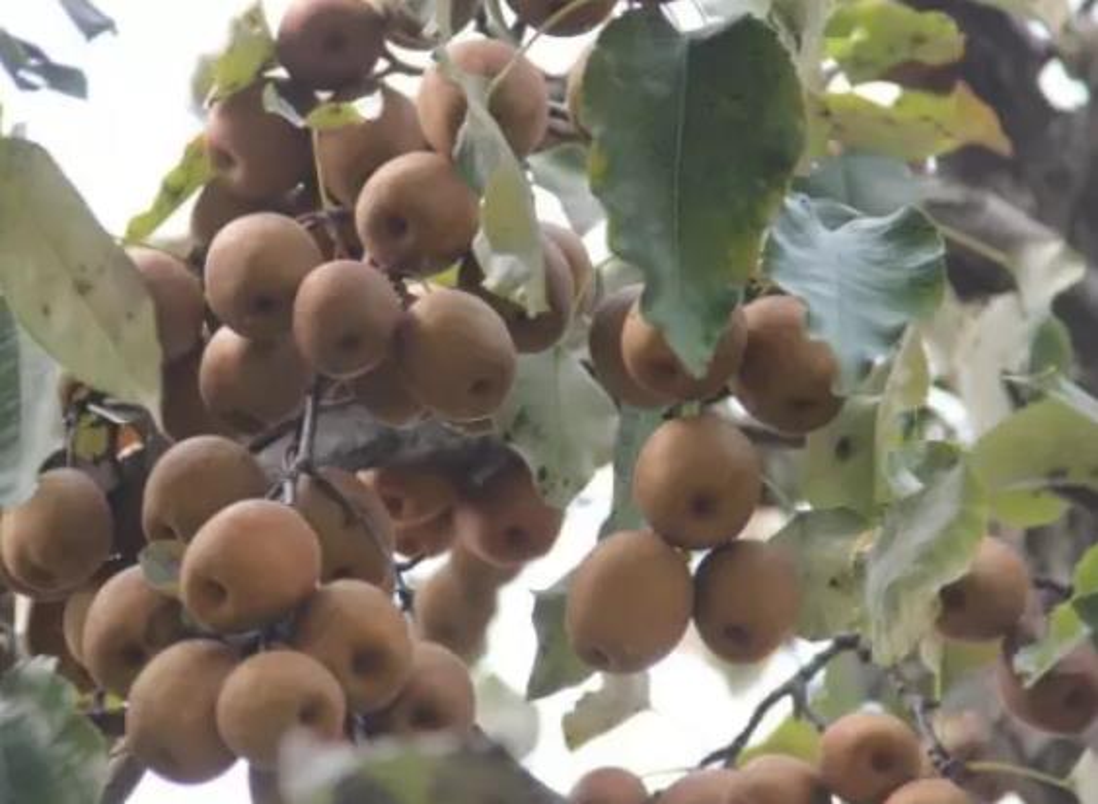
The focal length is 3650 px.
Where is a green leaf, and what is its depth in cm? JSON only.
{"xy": [690, 162], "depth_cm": 83.8}
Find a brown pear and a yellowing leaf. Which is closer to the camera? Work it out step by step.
Brown pear: pixel (182, 713), depth: about 82.6 cm
Yellowing leaf: pixel (915, 123), depth: about 105.9 cm
Depths: 82.6 < 105.9
Answer: brown pear
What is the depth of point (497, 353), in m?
0.885
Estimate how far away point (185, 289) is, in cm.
91.6
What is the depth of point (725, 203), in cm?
83.3
